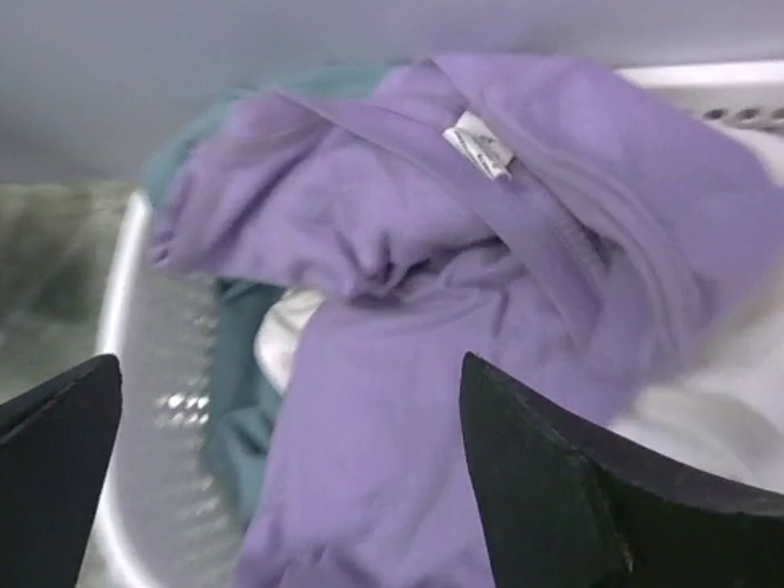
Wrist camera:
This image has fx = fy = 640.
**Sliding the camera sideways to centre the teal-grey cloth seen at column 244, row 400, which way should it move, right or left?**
left

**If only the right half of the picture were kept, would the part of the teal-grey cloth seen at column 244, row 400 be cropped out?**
yes

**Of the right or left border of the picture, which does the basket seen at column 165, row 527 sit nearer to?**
left

